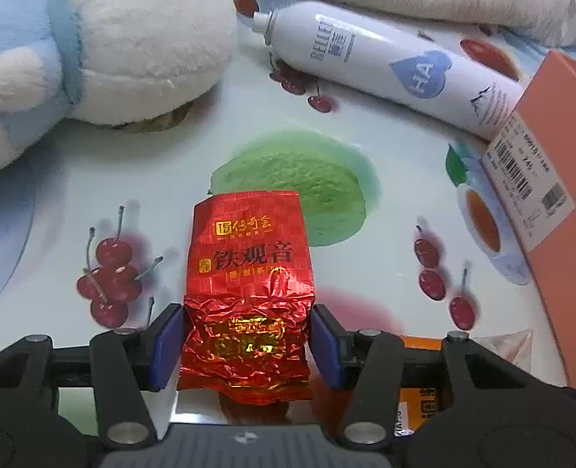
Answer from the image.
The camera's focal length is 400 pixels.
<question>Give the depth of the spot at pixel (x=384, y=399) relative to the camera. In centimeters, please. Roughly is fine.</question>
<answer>7</answer>
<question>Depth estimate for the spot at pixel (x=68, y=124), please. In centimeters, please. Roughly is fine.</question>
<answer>22</answer>
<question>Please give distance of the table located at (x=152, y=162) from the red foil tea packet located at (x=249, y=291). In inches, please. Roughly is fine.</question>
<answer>5</answer>
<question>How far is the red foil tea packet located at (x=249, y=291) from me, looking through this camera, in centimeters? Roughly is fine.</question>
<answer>15</answer>
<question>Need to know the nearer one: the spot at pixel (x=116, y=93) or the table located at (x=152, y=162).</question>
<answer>spot at pixel (x=116, y=93)</answer>
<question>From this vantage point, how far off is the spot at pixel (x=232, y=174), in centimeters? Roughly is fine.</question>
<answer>23</answer>
